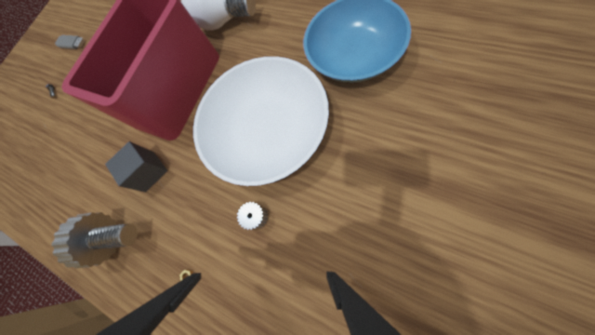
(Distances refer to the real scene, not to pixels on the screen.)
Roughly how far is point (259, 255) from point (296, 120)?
127mm

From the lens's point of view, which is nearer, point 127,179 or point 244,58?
point 127,179

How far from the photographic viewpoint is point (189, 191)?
0.239 meters

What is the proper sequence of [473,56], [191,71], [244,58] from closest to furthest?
1. [473,56]
2. [191,71]
3. [244,58]

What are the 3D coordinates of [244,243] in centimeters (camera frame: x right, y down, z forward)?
(-4.6, 6.7, 21.2)

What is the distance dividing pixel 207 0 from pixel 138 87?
12.6 cm

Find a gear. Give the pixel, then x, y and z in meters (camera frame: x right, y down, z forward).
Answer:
(257,216), at (-0.033, 0.041, 0.199)

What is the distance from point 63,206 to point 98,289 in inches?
4.29

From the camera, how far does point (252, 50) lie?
0.273 m

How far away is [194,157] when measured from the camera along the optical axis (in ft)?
0.815

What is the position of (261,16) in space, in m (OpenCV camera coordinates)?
(-0.043, -0.180, 0.285)

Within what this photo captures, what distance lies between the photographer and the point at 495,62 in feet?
0.689

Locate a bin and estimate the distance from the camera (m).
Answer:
(154,72), 0.213 m

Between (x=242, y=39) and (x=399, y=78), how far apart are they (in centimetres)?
18.3

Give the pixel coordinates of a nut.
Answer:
(184,274)

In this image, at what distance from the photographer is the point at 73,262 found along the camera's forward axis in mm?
201

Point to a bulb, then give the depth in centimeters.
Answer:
(218, 11), 26.0 centimeters

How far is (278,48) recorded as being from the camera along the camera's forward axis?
266 mm

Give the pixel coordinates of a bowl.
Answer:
(260, 121)

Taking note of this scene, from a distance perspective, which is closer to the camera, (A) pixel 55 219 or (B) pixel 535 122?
(B) pixel 535 122

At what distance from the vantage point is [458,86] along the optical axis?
21.1cm

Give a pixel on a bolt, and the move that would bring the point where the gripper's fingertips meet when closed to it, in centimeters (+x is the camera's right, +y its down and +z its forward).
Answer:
(89, 239), offset (-15.8, -0.8, 5.1)

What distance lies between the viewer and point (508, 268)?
16.7 centimetres
